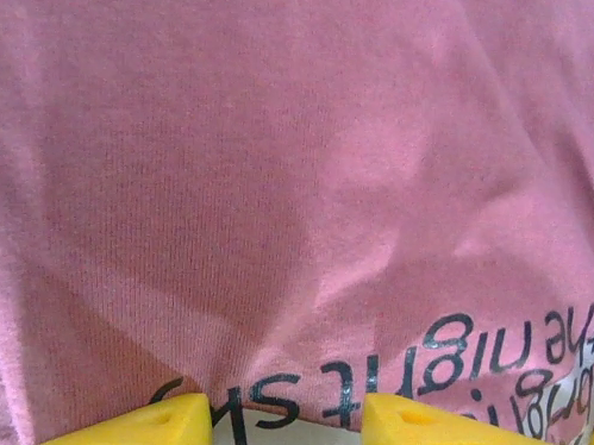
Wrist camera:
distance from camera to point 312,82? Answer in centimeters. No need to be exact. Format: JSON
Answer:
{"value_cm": 10}
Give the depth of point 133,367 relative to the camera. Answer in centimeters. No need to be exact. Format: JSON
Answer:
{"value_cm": 8}
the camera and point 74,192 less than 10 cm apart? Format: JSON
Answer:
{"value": true}
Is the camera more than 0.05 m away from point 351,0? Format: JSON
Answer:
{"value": true}
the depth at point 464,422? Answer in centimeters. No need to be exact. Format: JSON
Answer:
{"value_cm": 7}
